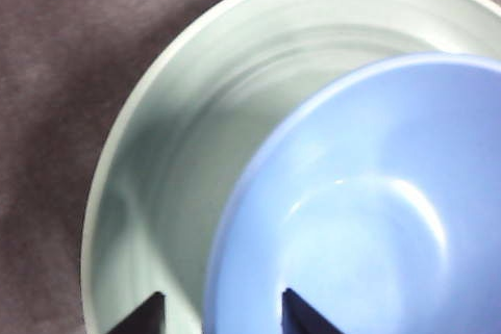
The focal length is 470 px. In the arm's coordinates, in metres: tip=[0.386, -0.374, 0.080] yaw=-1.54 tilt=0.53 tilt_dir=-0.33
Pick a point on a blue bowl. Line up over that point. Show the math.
Blue bowl: at (395, 201)
Where the gripper would land: (222, 301)
Error right in the image ≈ 0.072 m
Error up in the image ≈ 0.033 m
Image right, in the arm's axes = (cos(yaw), sin(yaw)) = (cos(-1.54), sin(-1.54)) = (0.031, -1.000)
Image up, in the arm's axes = (-sin(yaw), cos(yaw)) = (1.000, 0.031)
Move = error right × image right + error up × image up = 0.072 × (0.031, -1.000) + 0.033 × (1.000, 0.031) = (0.035, -0.071) m
New position = tip + move = (0.386, -0.374) + (0.035, -0.071) = (0.421, -0.445) m
Distance to move = √(0.035² + (-0.071)²) = 0.079 m
Lined up before the move (within 0.02 m)? 0.079 ≥ 0.02, so no
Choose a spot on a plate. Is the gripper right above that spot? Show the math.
Plate: at (265, 49)
Where the gripper would land: (222, 301)
Error right in the image ≈ 0.021 m
Error up in the image ≈ 0.086 m
Image right, in the arm's axes = (cos(yaw), sin(yaw)) = (cos(-1.54), sin(-1.54)) = (0.031, -1.000)
Image up, in the arm's axes = (-sin(yaw), cos(yaw)) = (1.000, 0.031)
Move = error right × image right + error up × image up = 0.021 × (0.031, -1.000) + 0.086 × (1.000, 0.031) = (0.087, -0.018) m
New position = tip + move = (0.386, -0.374) + (0.087, -0.018) = (0.473, -0.392) m
Distance to move = √(0.087² + (-0.018)²) = 0.089 m
Lined up (within 0.02 m)? 0.089 ≥ 0.02, so no
